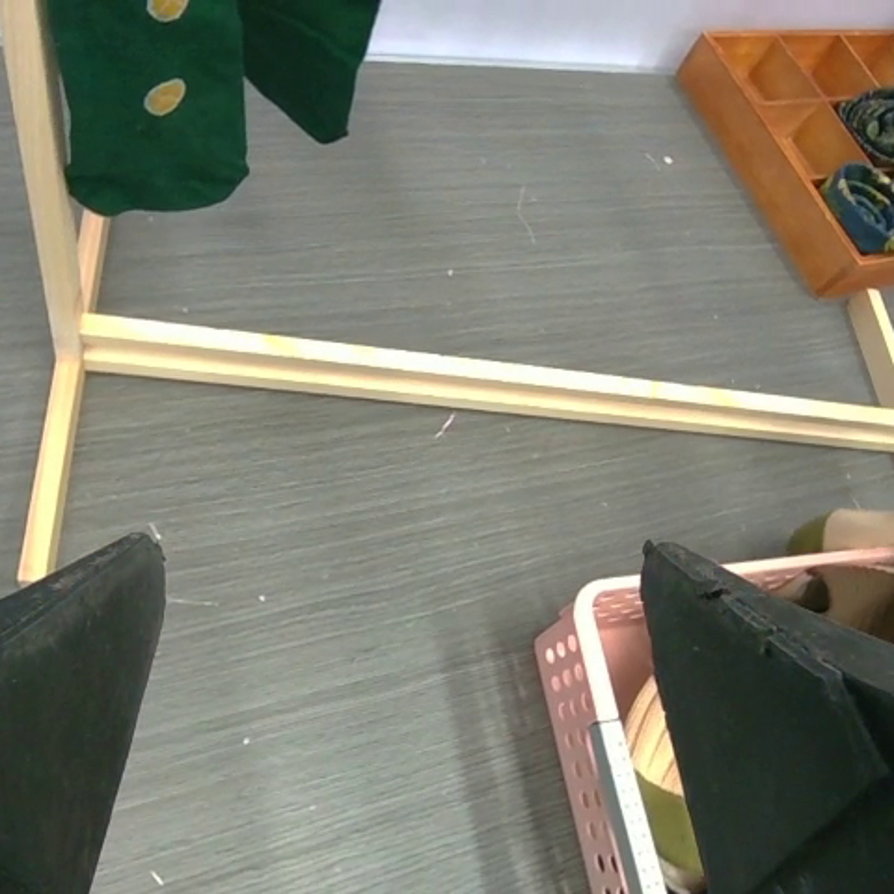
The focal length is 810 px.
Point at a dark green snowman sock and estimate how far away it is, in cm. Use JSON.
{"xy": [148, 51], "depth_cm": 29.1}
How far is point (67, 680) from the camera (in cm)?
10.7
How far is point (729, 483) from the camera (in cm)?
55.1
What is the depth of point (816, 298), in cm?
66.4
